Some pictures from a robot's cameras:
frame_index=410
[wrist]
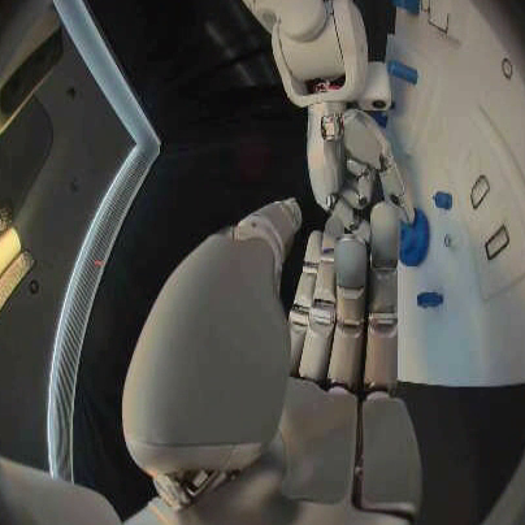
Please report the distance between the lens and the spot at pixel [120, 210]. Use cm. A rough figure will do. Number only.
109
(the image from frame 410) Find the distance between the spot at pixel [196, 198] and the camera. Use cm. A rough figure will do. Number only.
109
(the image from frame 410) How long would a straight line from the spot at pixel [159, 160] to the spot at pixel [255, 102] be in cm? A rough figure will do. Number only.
89
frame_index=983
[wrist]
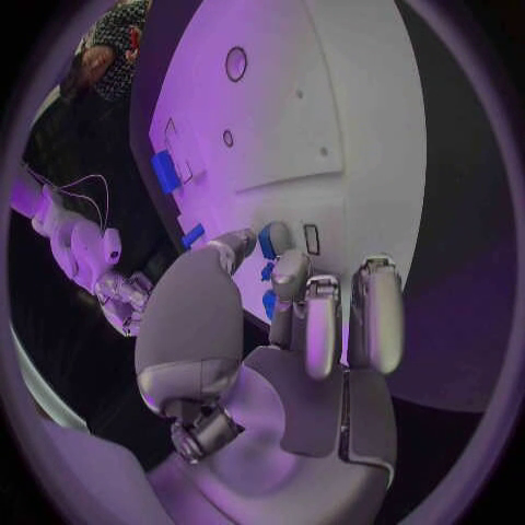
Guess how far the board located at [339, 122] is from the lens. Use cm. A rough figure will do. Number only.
6
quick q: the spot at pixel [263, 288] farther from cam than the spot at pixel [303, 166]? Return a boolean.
True
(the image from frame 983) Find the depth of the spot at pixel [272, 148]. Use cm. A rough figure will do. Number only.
9
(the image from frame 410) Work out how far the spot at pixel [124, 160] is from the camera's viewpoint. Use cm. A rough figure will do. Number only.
106
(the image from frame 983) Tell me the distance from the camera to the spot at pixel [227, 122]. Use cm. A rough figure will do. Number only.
10
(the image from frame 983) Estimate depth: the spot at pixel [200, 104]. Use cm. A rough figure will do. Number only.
11
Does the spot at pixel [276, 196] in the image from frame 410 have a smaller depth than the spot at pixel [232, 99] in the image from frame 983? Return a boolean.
False
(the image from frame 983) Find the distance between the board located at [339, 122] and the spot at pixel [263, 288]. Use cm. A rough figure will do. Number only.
19
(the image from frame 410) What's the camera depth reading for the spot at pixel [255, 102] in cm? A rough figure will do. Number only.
115
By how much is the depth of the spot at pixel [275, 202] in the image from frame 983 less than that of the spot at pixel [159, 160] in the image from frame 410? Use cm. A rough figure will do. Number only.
116
